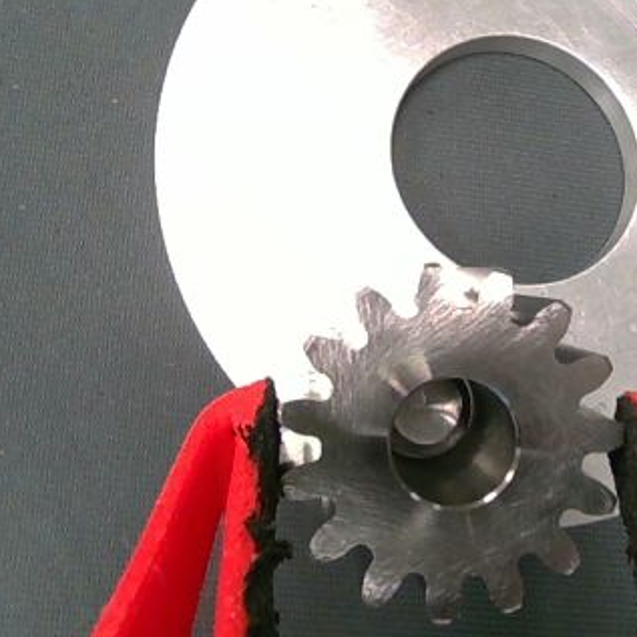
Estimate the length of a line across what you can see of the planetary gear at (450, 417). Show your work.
Real size ≈ 3.8 cm
Edges: (442, 265), (460, 594)
Size in pixels = √((460 - 442)² + (594 - 265)²) = 329 px
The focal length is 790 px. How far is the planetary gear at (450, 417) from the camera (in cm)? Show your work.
Depth = focal length · real size / size in pixels = 790 · 3.8 / 329 = 9.1 cm
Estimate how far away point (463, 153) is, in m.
0.156
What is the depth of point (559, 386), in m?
0.088
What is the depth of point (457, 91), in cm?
15.8
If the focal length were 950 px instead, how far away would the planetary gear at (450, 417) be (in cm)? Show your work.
Depth = focal length · real size / size in pixels = 950 · 3.8 / 329 = 11.0 cm
